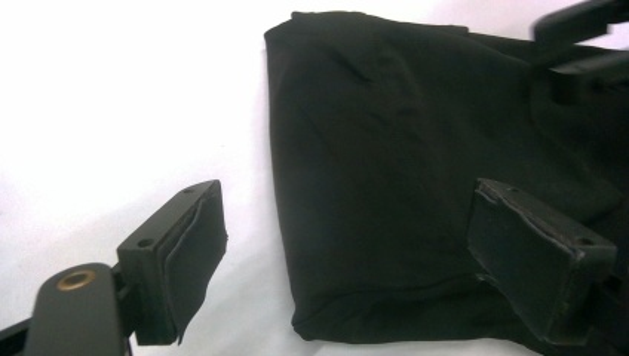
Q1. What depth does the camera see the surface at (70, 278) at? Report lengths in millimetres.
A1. 62 mm

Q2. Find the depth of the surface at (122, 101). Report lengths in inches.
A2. 6.7 in

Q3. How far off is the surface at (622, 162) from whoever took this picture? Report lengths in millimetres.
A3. 202 mm

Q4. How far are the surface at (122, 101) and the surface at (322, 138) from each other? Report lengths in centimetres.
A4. 11.0 cm

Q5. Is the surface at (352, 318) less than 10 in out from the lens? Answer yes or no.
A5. yes

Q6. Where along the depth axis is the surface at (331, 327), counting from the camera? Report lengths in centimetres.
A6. 12.2 cm

